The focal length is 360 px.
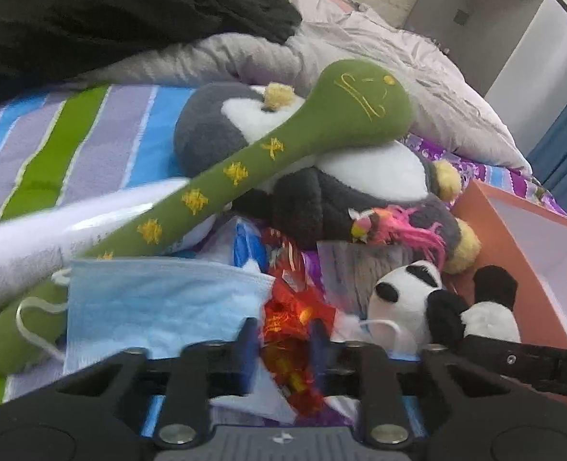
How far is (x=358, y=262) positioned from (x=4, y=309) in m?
0.278

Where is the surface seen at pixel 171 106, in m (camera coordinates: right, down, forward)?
(-0.142, -0.158, 0.424)

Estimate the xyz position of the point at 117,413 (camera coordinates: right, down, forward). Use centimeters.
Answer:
(-3.5, 3.8, 6.3)

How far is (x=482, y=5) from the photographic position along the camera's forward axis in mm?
1591

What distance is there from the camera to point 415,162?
365 mm

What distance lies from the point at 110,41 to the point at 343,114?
31.2cm

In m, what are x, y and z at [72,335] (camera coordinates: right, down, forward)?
(-0.140, 0.069, 0.202)

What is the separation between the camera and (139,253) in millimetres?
224

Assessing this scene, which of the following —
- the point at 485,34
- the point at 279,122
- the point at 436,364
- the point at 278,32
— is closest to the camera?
the point at 436,364

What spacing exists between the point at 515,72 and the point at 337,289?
197.6 cm

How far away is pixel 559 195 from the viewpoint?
6.057 ft

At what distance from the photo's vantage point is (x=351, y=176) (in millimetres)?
317

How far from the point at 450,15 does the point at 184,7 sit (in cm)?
198.0

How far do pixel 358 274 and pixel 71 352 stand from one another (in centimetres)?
23.6

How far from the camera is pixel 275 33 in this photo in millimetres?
513

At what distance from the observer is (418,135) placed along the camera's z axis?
0.614 metres

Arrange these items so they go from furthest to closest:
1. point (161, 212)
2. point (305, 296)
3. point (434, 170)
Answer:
point (434, 170) > point (161, 212) > point (305, 296)

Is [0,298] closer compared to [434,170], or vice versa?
[0,298]

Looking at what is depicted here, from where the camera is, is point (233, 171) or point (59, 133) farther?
point (59, 133)

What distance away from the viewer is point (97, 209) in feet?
0.774

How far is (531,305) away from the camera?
0.833 feet

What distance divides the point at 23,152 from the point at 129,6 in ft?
0.716

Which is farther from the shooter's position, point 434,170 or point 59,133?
point 434,170
